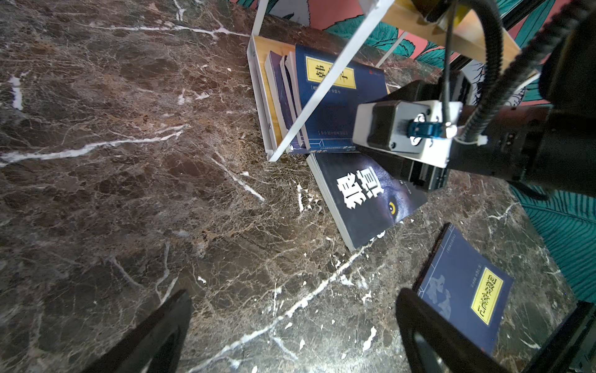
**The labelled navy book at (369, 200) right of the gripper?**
Yes

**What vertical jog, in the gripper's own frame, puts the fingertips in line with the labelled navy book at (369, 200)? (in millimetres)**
Down 87 millimetres

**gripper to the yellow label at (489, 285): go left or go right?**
Right

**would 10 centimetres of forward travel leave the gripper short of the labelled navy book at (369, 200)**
Yes

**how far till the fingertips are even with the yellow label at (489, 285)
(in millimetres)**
181 millimetres

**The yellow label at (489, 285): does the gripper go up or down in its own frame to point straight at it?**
Down

